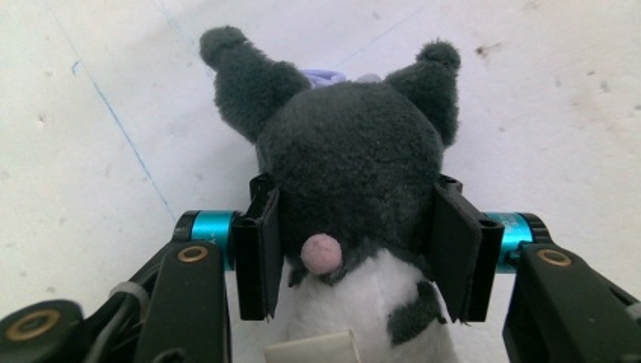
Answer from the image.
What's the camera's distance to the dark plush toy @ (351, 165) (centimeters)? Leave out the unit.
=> 8.1
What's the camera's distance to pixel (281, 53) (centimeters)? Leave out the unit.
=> 17.2
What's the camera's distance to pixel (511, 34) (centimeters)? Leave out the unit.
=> 16.6
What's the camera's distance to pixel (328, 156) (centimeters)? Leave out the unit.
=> 8.2
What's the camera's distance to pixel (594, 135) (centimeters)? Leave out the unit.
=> 14.7
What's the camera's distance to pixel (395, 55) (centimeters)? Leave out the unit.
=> 16.7
